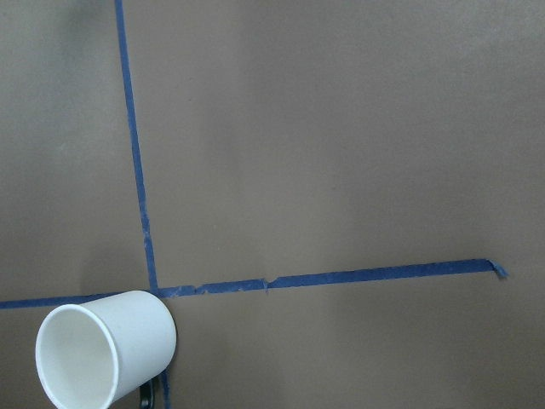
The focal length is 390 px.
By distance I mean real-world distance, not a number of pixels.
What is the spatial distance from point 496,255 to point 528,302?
38 millimetres

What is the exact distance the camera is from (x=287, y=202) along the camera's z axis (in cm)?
34.6

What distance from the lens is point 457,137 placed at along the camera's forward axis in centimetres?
29.4

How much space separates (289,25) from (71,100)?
26.5cm

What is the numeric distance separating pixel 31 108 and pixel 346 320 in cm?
43.4

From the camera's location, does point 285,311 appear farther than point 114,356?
Yes

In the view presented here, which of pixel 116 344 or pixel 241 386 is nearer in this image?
pixel 116 344

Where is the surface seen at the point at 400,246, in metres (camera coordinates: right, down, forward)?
(0.100, 0.034, 0.310)

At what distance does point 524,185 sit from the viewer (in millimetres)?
278

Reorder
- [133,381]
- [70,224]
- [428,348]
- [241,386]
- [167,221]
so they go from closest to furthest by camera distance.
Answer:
1. [428,348]
2. [133,381]
3. [241,386]
4. [167,221]
5. [70,224]

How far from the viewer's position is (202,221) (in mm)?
379

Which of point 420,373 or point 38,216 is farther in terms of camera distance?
point 38,216

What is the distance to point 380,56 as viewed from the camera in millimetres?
316

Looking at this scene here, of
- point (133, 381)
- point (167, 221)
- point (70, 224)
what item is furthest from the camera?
point (70, 224)

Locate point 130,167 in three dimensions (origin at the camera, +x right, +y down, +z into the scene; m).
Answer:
(-0.149, -0.037, 0.412)

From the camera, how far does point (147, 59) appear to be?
40.4 centimetres

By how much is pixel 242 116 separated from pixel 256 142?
0.095 ft

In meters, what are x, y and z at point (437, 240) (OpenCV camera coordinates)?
(0.124, 0.028, 0.299)

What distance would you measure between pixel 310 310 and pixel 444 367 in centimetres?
11.0

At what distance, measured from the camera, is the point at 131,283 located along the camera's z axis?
1.350 ft

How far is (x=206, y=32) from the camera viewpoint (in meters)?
0.377

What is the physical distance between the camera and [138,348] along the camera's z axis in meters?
0.336

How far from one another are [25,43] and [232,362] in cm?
44.4
